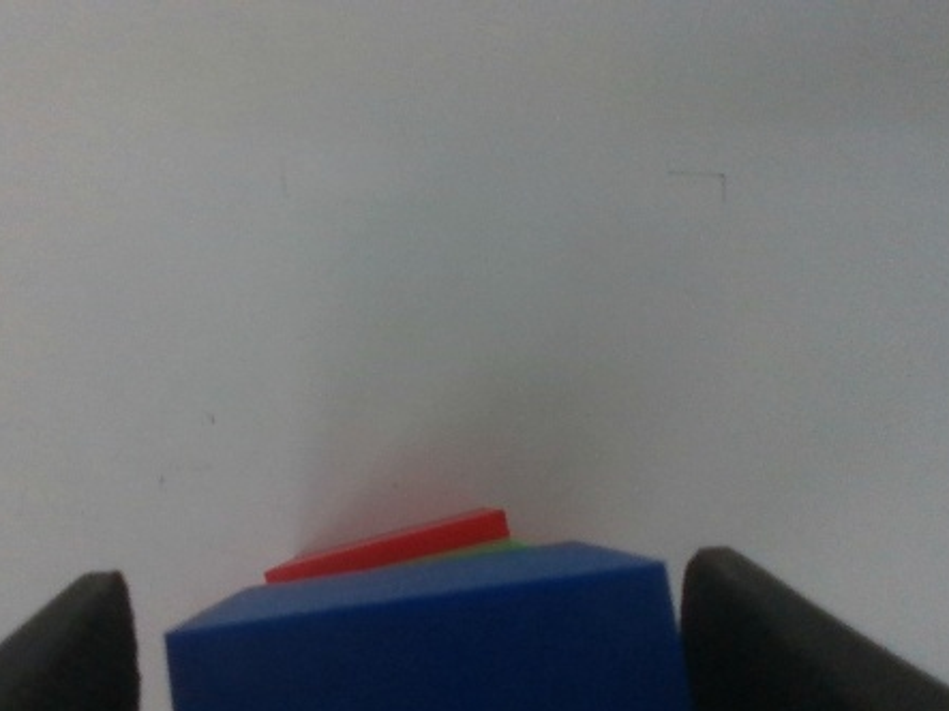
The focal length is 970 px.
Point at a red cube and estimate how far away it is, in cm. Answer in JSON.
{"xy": [390, 545], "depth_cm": 24.1}
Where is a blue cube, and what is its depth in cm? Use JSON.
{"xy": [423, 664], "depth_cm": 9.4}
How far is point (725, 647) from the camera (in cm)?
10.6
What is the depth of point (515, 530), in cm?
24.9
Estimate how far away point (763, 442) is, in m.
0.253
